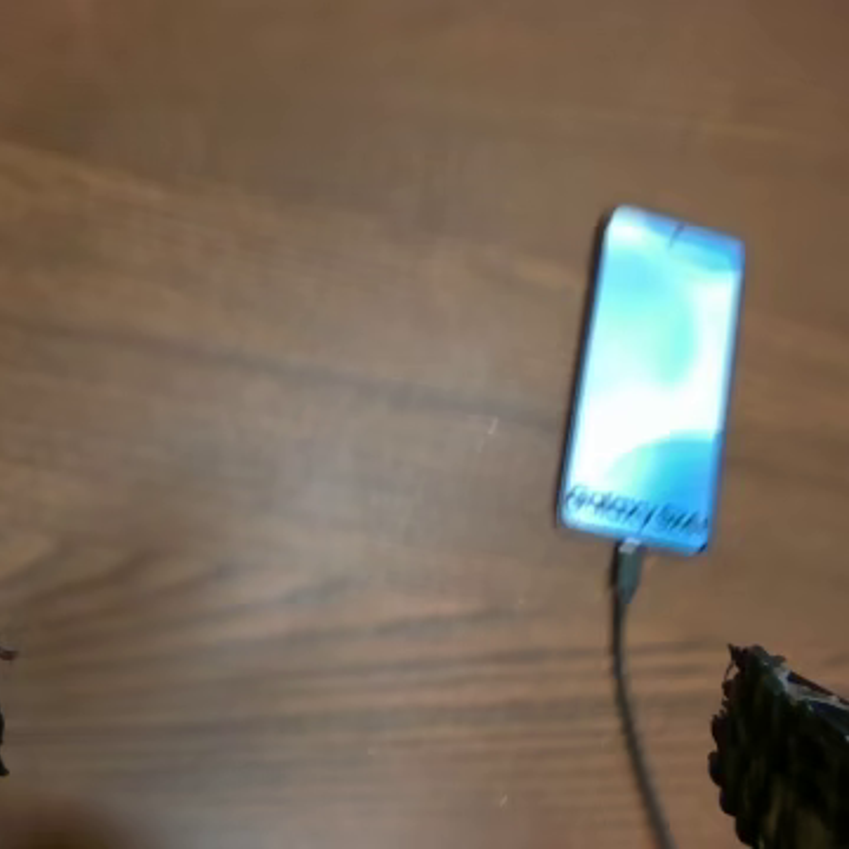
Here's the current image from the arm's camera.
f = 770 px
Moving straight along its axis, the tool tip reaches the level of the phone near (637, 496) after 0.230m.
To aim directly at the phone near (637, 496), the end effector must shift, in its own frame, down.
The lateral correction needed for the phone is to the right.
